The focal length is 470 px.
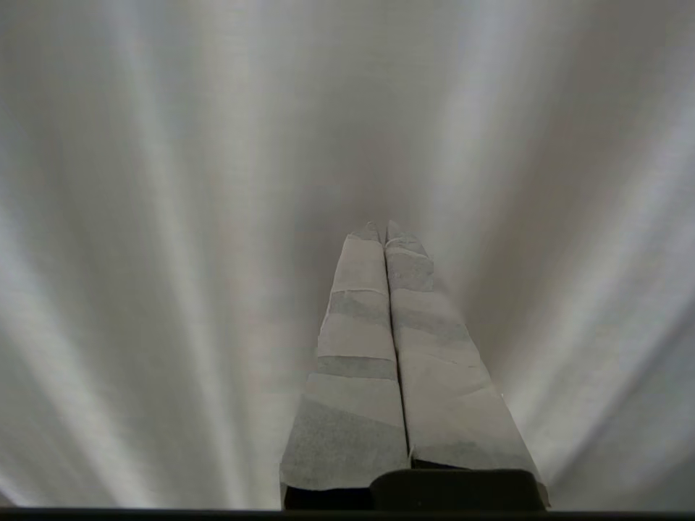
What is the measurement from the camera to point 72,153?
374 mm

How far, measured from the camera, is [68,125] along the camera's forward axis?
361 mm

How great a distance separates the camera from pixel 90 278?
0.43 metres

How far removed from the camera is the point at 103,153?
0.38m

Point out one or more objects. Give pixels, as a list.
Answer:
- curtains (94, 254)

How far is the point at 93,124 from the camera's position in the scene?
0.36 meters

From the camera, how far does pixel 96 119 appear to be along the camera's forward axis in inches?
14.18

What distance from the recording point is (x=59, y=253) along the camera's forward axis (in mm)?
415
